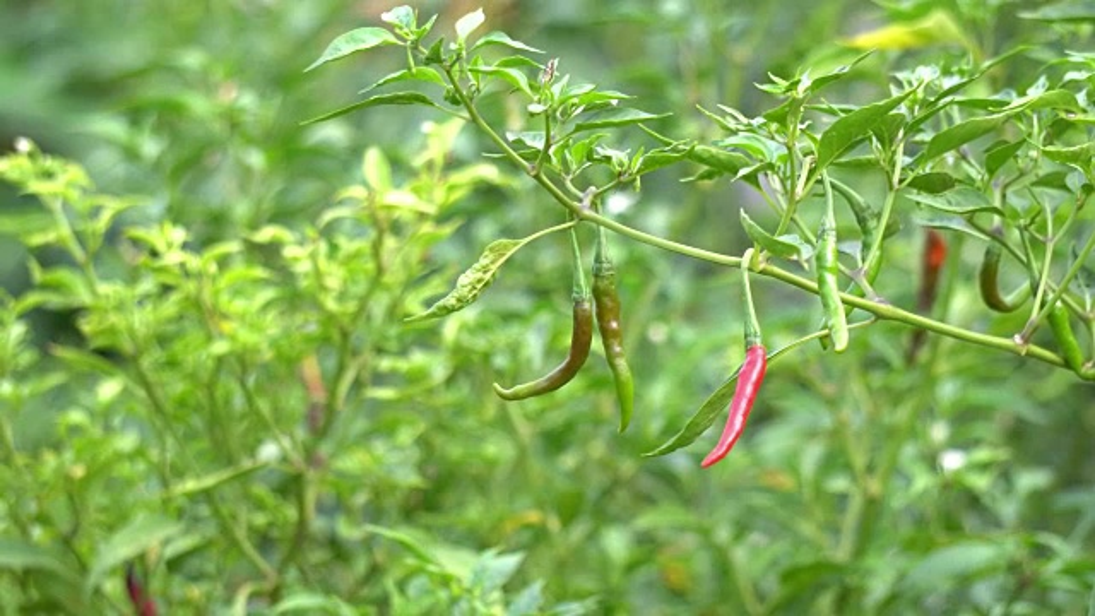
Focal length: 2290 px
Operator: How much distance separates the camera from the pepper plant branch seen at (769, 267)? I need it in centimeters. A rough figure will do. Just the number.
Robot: 85
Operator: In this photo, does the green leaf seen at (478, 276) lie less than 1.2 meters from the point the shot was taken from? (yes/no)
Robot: yes
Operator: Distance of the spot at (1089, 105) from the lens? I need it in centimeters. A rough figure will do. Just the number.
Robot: 89
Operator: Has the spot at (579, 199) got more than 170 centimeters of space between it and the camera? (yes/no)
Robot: no
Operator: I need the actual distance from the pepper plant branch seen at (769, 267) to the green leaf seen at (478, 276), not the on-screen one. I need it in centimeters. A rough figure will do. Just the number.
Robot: 11
